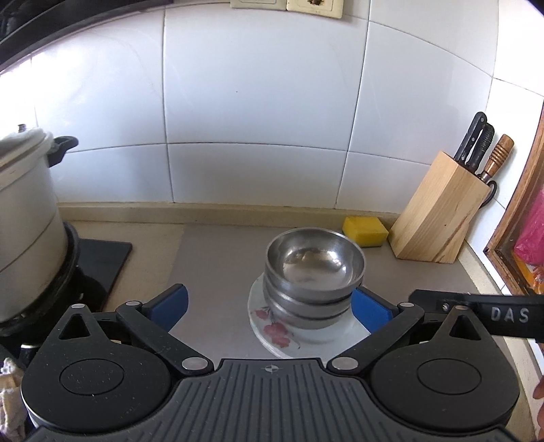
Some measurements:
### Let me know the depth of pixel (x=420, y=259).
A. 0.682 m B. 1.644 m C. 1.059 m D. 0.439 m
D.

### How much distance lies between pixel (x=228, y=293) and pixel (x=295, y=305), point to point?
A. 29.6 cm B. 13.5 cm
B.

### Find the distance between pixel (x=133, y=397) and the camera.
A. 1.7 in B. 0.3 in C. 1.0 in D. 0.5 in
A.

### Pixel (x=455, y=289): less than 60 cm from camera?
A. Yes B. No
A.

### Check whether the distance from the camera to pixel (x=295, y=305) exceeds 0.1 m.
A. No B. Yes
B.

